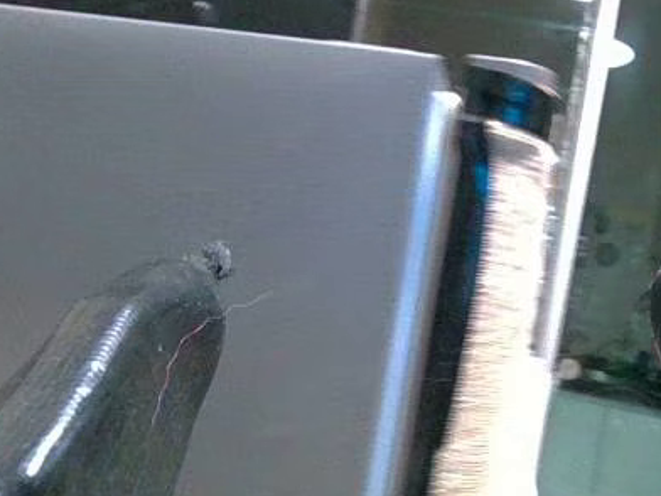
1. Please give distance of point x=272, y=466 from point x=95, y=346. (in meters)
0.226 m
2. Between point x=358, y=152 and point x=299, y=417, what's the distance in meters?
0.109 m
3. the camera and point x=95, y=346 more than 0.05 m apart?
yes
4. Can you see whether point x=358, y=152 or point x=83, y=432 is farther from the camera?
point x=358, y=152
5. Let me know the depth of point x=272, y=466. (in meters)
0.283 m
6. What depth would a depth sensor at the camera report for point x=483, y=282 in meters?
0.271 m
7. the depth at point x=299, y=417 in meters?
0.281 m
